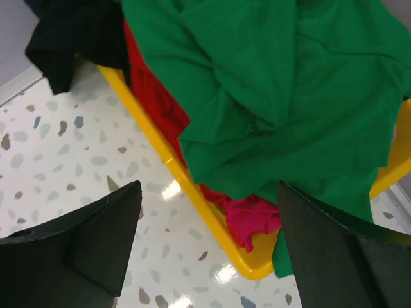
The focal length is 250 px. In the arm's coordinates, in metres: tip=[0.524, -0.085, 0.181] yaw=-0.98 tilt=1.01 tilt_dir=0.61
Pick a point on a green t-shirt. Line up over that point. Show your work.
Green t-shirt: at (289, 96)
Where the gripper would land: (211, 189)
Gap right in the picture ≈ 0.056 m
Gap up in the picture ≈ 0.064 m
Picture right, in the arm's axes = (cos(yaw), sin(yaw)) = (cos(-0.98), sin(-0.98)) = (0.557, -0.830)
Picture up, in the arm's axes = (-sin(yaw), cos(yaw)) = (0.830, 0.557)
Move = gap right · picture right + gap up · picture up = 0.056 · (0.557, -0.830) + 0.064 · (0.830, 0.557) = (0.084, -0.011) m
Goal = tip + move = (0.524, -0.085) + (0.084, -0.011) = (0.608, -0.096) m
Length of the move = √(0.084² + (-0.011)²) = 0.085 m
Already lined up (within 0.02 m)? 0.085 ≥ 0.02, so no
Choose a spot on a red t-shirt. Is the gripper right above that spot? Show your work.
Red t-shirt: at (155, 96)
Where the gripper would land: (211, 189)
Gap right in the picture ≈ -0.053 m
Gap up in the picture ≈ 0.088 m
Picture right, in the arm's axes = (cos(yaw), sin(yaw)) = (cos(-0.98), sin(-0.98)) = (0.557, -0.830)
Picture up, in the arm's axes = (-sin(yaw), cos(yaw)) = (0.830, 0.557)
Move = gap right · picture right + gap up · picture up = -0.053 · (0.557, -0.830) + 0.088 · (0.830, 0.557) = (0.044, 0.093) m
Goal = tip + move = (0.524, -0.085) + (0.044, 0.093) = (0.568, 0.008) m
Length of the move = √(0.044² + 0.093²) = 0.103 m
Lined up (within 0.02 m)? 0.103 ≥ 0.02, so no
